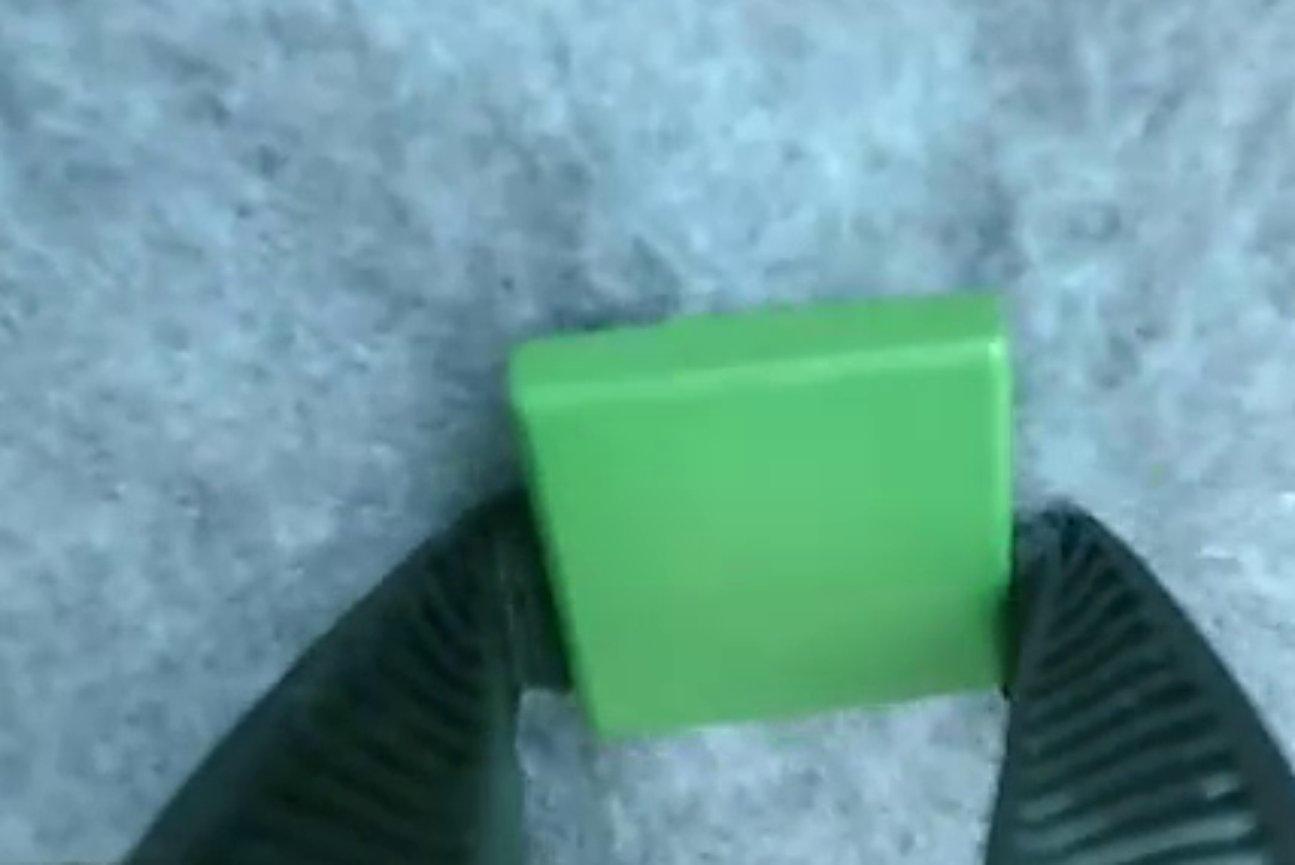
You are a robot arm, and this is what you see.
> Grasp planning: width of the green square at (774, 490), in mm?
That'd be about 35 mm.
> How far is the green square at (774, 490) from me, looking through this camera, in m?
0.103 m, roughly.
